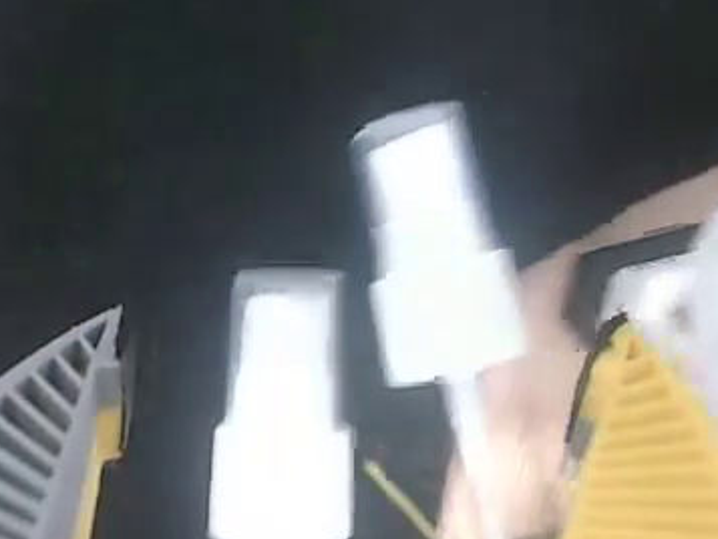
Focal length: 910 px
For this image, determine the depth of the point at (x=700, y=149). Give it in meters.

Approximately 0.17 m.

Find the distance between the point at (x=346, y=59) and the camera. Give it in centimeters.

Approximately 17 cm.

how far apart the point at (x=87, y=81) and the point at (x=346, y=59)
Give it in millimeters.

Approximately 49 mm.

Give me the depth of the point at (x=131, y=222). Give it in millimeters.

Approximately 167 mm.

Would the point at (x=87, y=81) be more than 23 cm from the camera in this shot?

No.

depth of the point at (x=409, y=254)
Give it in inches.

Approximately 6 in.

